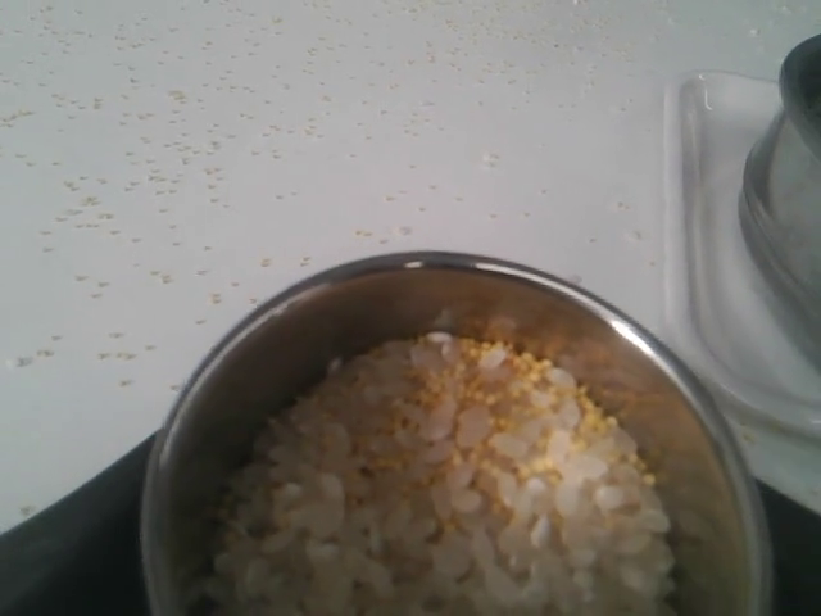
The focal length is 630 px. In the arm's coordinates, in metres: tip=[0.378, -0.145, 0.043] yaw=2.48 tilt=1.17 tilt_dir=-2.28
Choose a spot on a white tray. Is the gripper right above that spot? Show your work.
White tray: at (720, 324)
Going straight down, the gripper lands at: (417, 447)
Offset right in the image: about 0.097 m
Offset up in the image: about 0.066 m
Image right, in the arm's axes = (cos(yaw), sin(yaw)) = (cos(2.48), sin(2.48)) = (-0.789, 0.614)
Image up, in the arm's axes = (-sin(yaw), cos(yaw)) = (-0.614, -0.789)
Move = offset right * image right + offset up * image up = 0.097 * (-0.789, 0.614) + 0.066 * (-0.614, -0.789) = (-0.117, 0.007) m
Target = tip + move = (0.378, -0.145) + (-0.117, 0.007) = (0.261, -0.138) m
Length of the move = sqrt((-0.117)^2 + 0.007^2) = 0.117 m
Lined up (within 0.02 m)? 0.117 >= 0.02, so no
